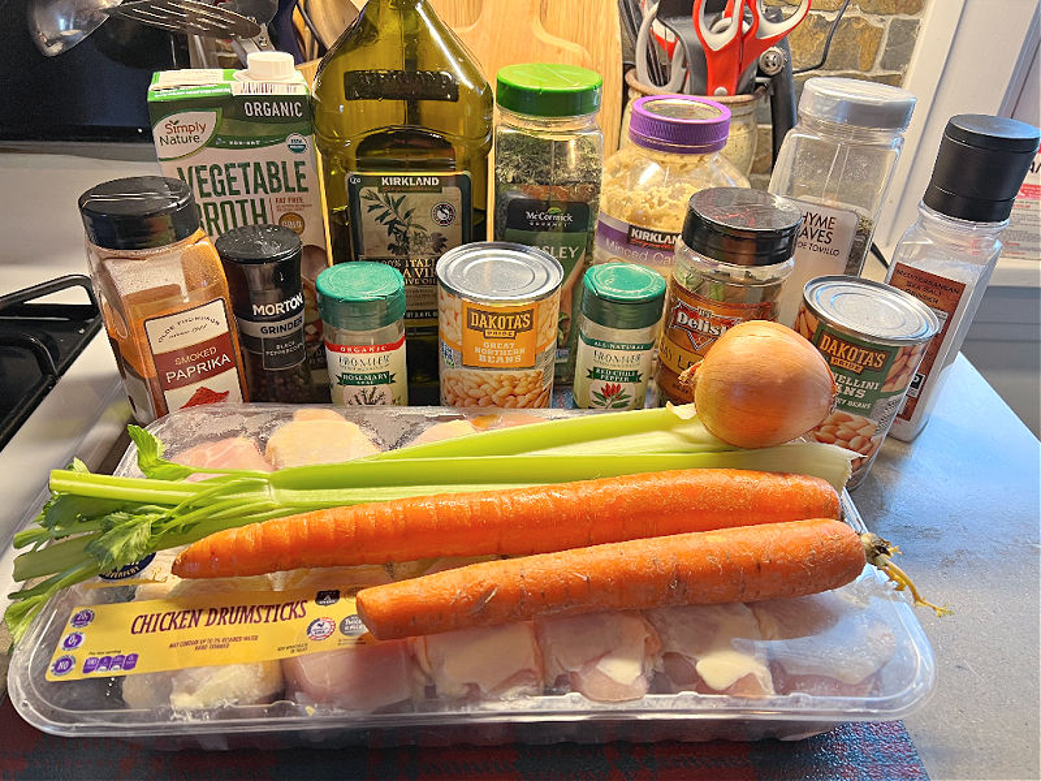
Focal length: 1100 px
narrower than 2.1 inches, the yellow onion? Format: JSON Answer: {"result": false}
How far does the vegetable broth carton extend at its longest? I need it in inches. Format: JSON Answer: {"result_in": 8.0}
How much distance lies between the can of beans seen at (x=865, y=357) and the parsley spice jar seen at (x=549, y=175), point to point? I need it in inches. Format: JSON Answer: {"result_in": 8.3}
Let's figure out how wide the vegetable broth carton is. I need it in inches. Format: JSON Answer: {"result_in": 3.0}
